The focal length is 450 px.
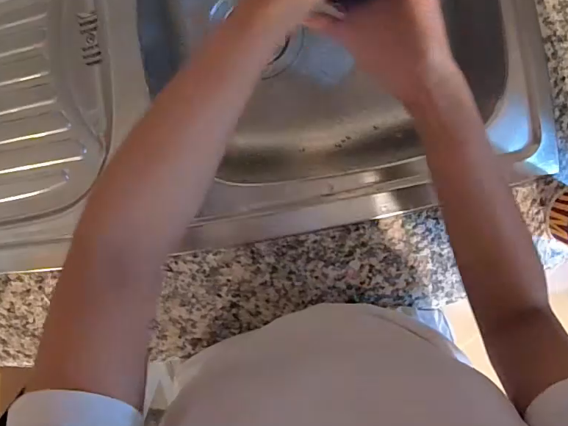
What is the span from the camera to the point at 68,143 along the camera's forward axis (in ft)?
1.355

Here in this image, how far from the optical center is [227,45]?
0.814ft

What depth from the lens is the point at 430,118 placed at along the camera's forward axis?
0.305 metres

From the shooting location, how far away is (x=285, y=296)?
1.438 feet

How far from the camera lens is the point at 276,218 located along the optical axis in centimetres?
42.7

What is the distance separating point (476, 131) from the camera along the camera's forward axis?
0.979 ft

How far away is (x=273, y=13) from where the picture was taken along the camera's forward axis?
24.7cm

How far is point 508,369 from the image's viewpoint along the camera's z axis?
30.3 cm

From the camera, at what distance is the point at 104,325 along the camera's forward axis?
0.235m
